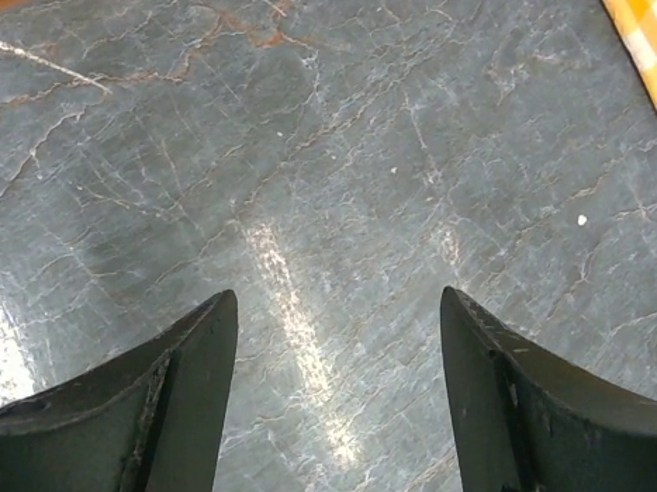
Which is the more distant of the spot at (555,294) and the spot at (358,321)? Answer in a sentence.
Between the spot at (555,294) and the spot at (358,321), the one lying at greater depth is the spot at (555,294).

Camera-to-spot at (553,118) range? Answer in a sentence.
The depth at the spot at (553,118) is 12.9 inches.

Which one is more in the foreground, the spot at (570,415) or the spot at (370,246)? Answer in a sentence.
Depth-wise, of the spot at (570,415) and the spot at (370,246), the nearer is the spot at (570,415).

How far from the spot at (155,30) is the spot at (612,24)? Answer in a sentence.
The 3D distance between the spot at (612,24) and the spot at (155,30) comes to 11.3 inches.

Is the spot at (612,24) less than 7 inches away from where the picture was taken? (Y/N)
N

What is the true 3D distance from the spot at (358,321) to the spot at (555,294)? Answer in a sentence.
The distance from the spot at (358,321) to the spot at (555,294) is 5.2 inches.

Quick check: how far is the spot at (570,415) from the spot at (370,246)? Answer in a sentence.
distance from the spot at (570,415) to the spot at (370,246) is roughly 8.4 inches

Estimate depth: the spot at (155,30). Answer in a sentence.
The spot at (155,30) has a depth from the camera of 9.3 inches.

